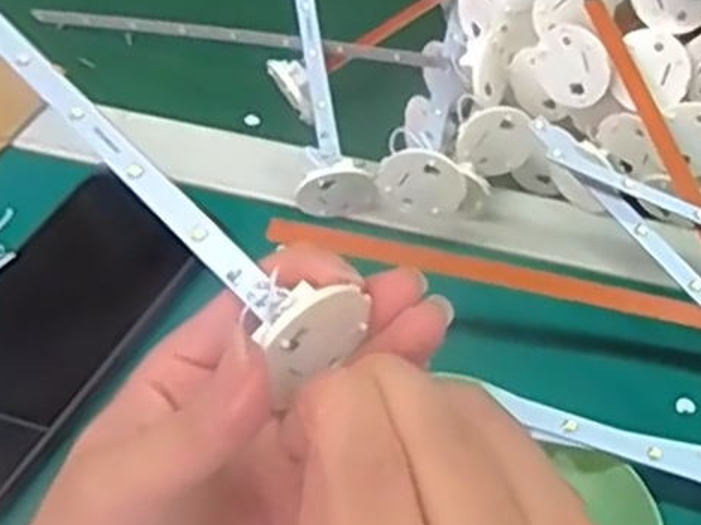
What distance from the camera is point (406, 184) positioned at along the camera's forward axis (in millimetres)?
419

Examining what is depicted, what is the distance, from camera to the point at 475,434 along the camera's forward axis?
222 mm

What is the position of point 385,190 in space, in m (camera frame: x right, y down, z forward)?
(0.017, -0.032, 0.423)

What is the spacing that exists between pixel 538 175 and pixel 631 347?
0.371 ft

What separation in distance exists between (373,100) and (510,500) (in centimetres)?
33.8

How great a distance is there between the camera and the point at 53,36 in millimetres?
584

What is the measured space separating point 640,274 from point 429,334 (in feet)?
0.71

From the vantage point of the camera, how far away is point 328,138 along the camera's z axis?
0.47 m

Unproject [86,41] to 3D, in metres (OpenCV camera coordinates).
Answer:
(-0.147, -0.127, 0.573)

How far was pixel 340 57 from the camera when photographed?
501 mm

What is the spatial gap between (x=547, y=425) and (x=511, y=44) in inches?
8.08

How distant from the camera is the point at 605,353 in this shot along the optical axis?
0.40 m

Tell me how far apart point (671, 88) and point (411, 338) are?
23.1cm

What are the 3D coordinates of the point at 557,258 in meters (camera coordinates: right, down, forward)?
(0.101, -0.002, 0.444)

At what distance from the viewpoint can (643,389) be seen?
0.40 meters

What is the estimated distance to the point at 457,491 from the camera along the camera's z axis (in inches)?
8.30

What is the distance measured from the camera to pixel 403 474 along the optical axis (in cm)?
21.2

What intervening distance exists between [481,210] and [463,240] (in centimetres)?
1.9
